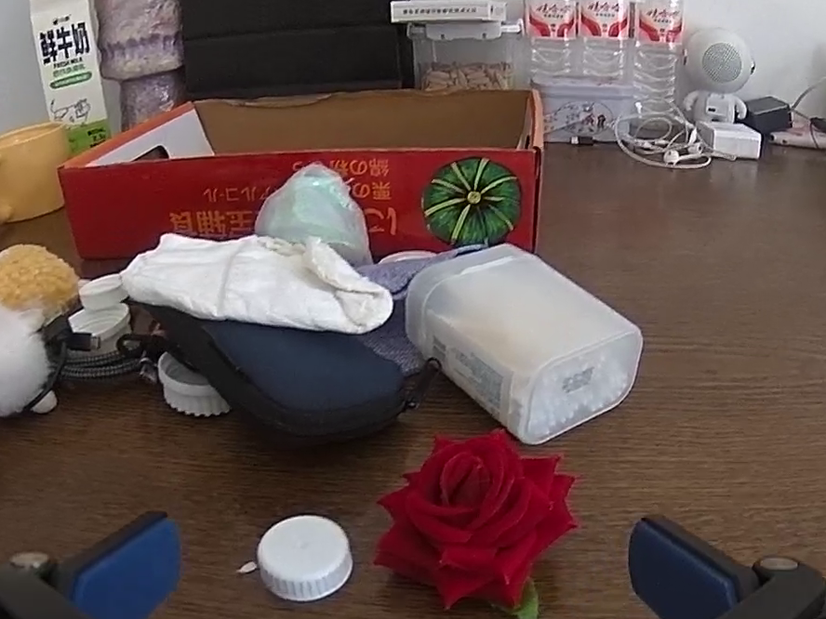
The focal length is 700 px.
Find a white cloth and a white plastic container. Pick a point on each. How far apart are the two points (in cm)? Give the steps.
White cloth: pixel (273, 283), depth: about 28.1 cm
White plastic container: pixel (542, 353), depth: about 24.7 cm
Gap in the image plane: about 10.8 cm
Depth gap = 28.1 - 24.7 = 3.4 cm
Straight-line distance = sqrt(gap in the image plane^2 + depth gap^2) = sqrt(10.8^2 + 3.4^2) = 11.3 cm
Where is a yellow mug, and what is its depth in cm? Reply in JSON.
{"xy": [15, 173], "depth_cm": 54.6}
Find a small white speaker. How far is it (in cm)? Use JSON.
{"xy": [718, 59], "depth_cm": 67.0}
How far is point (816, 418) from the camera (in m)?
0.265
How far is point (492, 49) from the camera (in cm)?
67.0
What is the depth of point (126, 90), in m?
0.750
